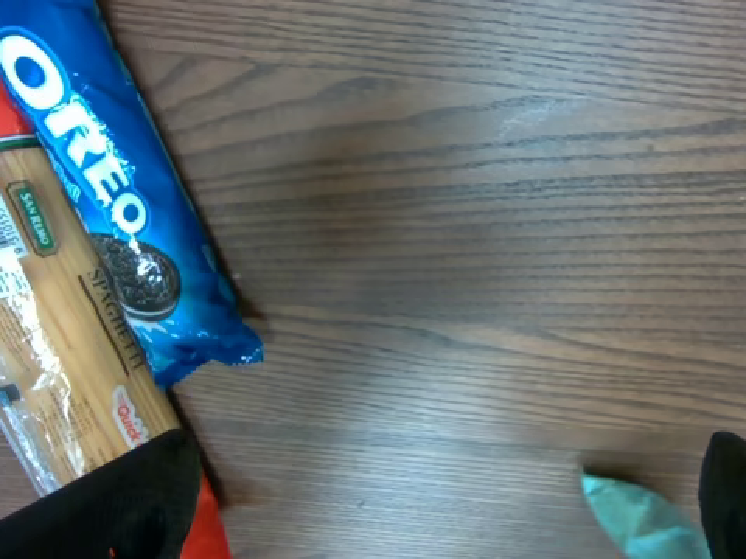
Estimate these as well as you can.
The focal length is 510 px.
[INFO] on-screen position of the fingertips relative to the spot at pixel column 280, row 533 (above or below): above
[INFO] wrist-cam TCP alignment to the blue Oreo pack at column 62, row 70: 157 millimetres left, then 59 millimetres up
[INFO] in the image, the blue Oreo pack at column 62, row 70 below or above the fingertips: above
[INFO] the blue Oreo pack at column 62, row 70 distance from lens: 206 millimetres
